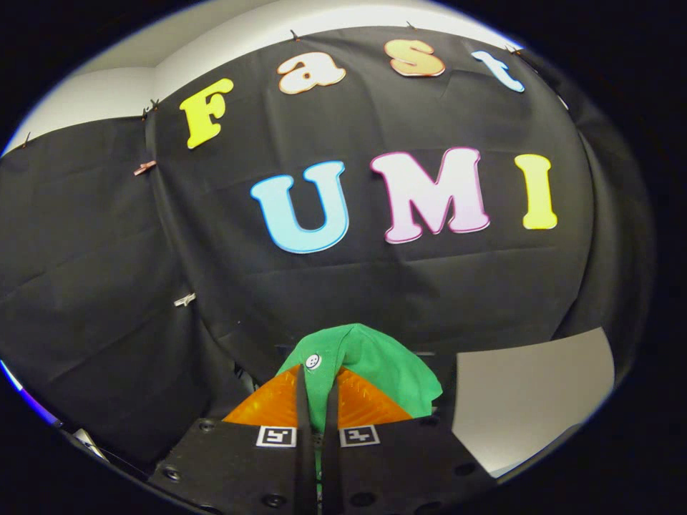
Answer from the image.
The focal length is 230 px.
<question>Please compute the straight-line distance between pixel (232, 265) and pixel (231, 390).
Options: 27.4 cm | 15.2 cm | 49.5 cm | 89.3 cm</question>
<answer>89.3 cm</answer>
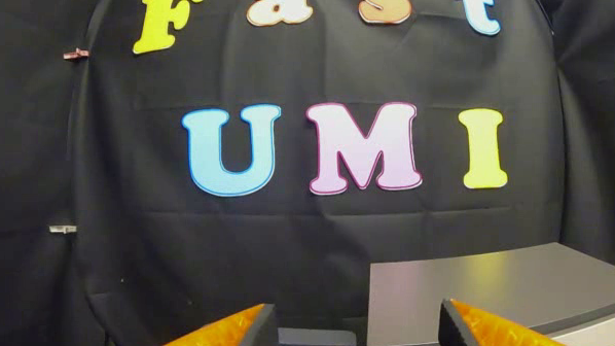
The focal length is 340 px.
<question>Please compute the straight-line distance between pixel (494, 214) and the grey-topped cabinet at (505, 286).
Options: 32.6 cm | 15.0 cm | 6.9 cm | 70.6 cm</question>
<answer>70.6 cm</answer>
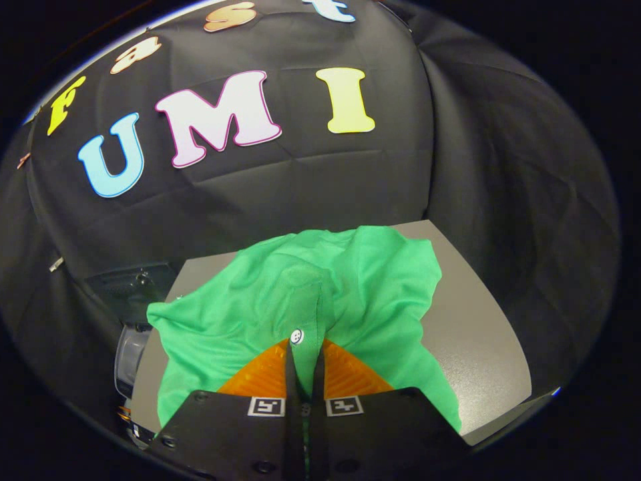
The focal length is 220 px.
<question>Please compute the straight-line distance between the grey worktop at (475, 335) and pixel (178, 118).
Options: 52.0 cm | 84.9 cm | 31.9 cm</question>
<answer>84.9 cm</answer>
